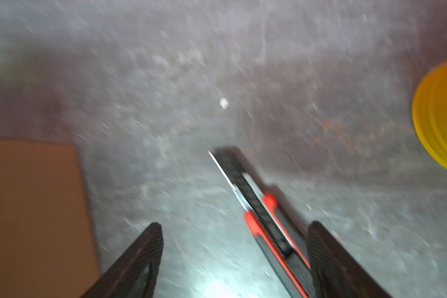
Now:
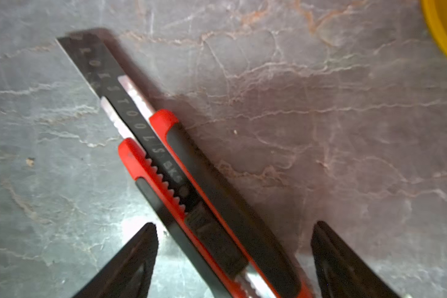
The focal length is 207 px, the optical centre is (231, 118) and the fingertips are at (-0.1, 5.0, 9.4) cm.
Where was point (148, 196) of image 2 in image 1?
[262, 247]
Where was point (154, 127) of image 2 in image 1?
[265, 205]
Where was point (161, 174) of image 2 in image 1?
[268, 233]
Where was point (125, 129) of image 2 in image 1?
[248, 205]
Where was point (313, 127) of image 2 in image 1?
[358, 206]
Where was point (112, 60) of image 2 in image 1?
[238, 164]
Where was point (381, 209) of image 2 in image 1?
[415, 266]
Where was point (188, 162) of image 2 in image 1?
[286, 227]
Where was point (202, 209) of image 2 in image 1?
[297, 256]
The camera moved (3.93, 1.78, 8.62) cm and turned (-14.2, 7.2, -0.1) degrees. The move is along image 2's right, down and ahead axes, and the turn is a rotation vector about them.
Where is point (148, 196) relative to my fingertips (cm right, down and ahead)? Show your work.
Same point in image 1: (262, 247)
Lens distortion: small
Without the rotation = (262, 247) rotated by (14.2, -7.2, 0.1) degrees = (234, 183)
Disparity in x = 234 - 148 = 86 px
Pixels from centre = 234 - 231 = 3 px
Depth = (focal length * move right - pixels from centre * move ahead) / disparity = (207 * 3.93 - 3 * 8.62) / 86 = (813.51 - 25.86) / 86 = 787.65 / 86 = 9.2 cm
Right of the camera ~ -3.7 cm
Down from the camera ~ 3.3 cm
From the fingertips = (right, down, depth) - fingertips = (-3.7, 3.3, 9.2) - (-0.1, 5.0, 9.4) = (-3.6, -1.7, -0.2) cm
Between the fingers? maybe
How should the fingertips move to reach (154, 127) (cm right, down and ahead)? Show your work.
Same point in image 1: (265, 205)
Lens distortion: small
Without the rotation = (265, 205) rotated by (14.2, -7.2, 0.1) degrees = (237, 149)
Disparity in x = 237 - 154 = 83 px
Pixels from centre = 237 - 231 = 6 px
Depth = (focal length * move right - pixels from centre * move ahead) / disparity = (207 * 3.93 - 6 * 8.62) / 83 = (813.51 - 51.72) / 83 = 761.79 / 83 = 9.2 cm
Right of the camera = (x - centre x) * depth / focal length = (154 - 231) * 9.2 / 207 = -3.4 cm
Down from the camera = (y - centre y) * depth / focal length = (127 - 118) * 9.2 / 207 = 0.4 cm
From the fingertips = (right, down, depth) - fingertips = (-3.4, 0.4, 9.2) - (-0.1, 5.0, 9.4) = (-3.3, -4.6, -0.2) cm
Between the fingers? no
